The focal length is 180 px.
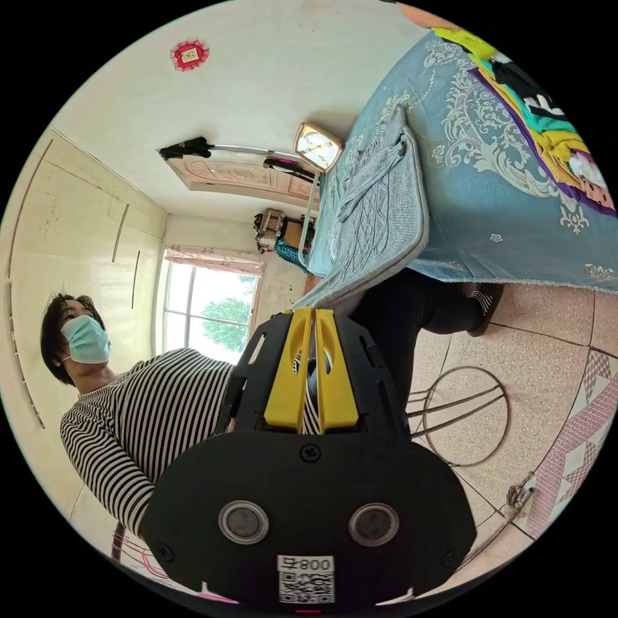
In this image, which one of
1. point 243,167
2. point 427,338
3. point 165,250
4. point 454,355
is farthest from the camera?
point 165,250

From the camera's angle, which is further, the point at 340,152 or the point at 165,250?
the point at 165,250

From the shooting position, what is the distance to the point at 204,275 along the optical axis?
12.097 ft

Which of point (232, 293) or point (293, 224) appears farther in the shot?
point (232, 293)

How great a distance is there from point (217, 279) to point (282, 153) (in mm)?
3131

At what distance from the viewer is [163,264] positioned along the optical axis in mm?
3260

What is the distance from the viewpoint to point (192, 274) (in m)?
3.635

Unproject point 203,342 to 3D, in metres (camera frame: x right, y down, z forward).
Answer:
(-2.697, 0.706, 3.998)

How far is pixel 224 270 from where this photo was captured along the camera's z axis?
3.497 metres

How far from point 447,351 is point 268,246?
320.4 cm

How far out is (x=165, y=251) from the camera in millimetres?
3177

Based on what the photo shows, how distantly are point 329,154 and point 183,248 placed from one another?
11.889ft

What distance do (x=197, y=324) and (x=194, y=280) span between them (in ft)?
3.464

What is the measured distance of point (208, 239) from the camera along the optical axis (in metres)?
3.364

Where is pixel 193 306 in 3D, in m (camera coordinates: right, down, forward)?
(-2.823, -0.183, 3.787)

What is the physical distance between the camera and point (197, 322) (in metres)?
3.886

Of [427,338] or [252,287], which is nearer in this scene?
[427,338]

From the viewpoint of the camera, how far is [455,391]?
69.6cm

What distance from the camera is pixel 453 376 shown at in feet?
2.396

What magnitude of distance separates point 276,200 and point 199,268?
2469mm

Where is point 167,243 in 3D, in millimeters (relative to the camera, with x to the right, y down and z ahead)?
(-3278, -1610, 3160)

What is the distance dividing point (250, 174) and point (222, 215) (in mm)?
1779

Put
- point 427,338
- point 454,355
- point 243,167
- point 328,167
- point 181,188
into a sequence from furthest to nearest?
1. point 181,188
2. point 243,167
3. point 328,167
4. point 427,338
5. point 454,355
